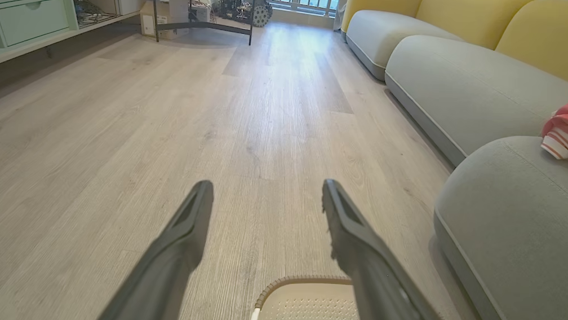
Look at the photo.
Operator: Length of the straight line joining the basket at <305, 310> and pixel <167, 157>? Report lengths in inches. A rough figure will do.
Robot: Approximately 26 inches.
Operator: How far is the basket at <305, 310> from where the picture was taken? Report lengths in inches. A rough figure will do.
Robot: I'd say 18 inches.
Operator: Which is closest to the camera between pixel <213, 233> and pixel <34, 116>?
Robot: Pixel <213, 233>, it seems.
